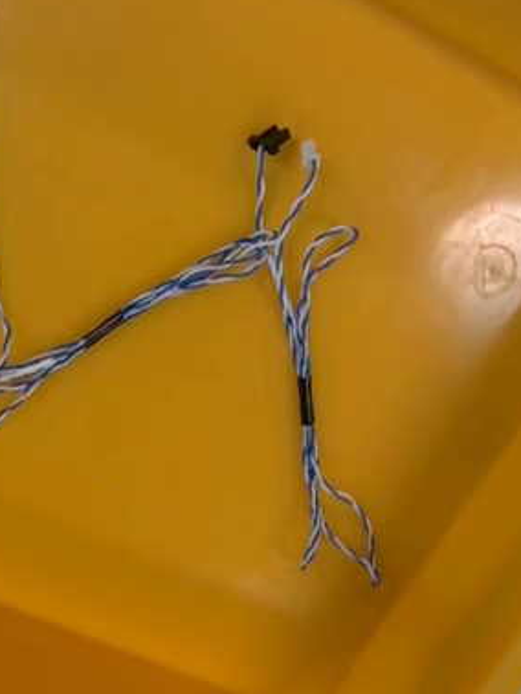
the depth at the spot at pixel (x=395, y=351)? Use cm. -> 28.3 cm
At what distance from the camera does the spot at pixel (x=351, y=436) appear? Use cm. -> 29.0 cm
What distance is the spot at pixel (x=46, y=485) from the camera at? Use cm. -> 28.0 cm
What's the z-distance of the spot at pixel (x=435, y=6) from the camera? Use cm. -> 23.7 cm
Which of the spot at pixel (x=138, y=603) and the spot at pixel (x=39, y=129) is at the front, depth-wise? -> the spot at pixel (x=39, y=129)
